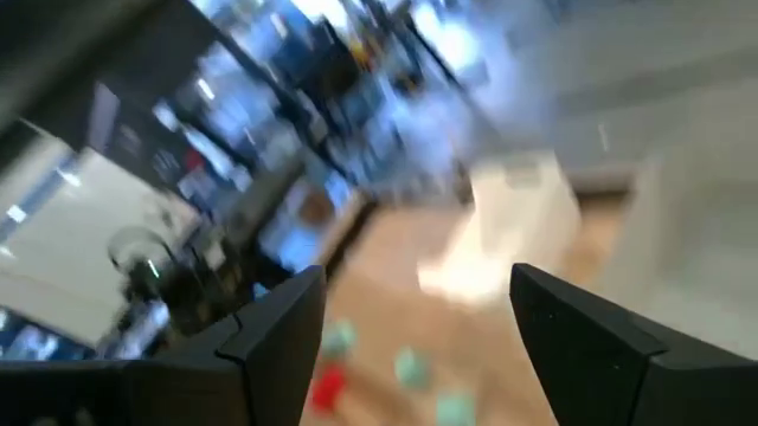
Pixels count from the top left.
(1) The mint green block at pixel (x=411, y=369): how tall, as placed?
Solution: About 3.2 cm
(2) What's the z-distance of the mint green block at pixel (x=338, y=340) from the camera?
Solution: About 64.6 cm
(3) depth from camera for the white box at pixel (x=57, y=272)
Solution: About 235.1 cm
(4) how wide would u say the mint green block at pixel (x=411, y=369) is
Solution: About 4.4 cm
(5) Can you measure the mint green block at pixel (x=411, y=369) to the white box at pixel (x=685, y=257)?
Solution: About 31.8 cm
